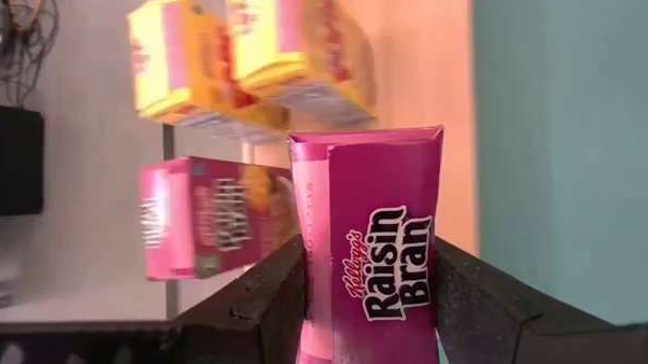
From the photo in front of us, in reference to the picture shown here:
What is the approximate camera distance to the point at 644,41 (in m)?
0.24

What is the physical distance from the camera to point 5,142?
189.2 cm

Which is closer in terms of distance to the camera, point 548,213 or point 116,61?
point 548,213

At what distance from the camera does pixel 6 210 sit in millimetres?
1852

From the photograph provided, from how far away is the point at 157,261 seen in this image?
0.685 ft

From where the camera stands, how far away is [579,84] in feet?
0.85

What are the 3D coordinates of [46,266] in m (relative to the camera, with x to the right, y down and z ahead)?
(-1.577, 0.482, 2.003)

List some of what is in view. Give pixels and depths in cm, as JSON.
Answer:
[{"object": "held Raisin Bran box", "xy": [370, 260], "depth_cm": 9.0}]

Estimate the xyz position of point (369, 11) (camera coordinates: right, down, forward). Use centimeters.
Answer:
(3.8, -14.1, 28.8)

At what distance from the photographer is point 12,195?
1.88 metres

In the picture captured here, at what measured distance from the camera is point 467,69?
25.4cm

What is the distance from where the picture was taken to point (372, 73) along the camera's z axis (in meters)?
0.28

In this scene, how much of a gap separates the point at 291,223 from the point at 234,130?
0.09 meters

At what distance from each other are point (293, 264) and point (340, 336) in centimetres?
2.6

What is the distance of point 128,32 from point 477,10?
76.80 inches

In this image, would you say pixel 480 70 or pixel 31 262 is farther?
pixel 31 262

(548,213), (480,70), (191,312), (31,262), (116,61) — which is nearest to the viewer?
(191,312)

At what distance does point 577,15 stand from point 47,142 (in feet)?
8.30
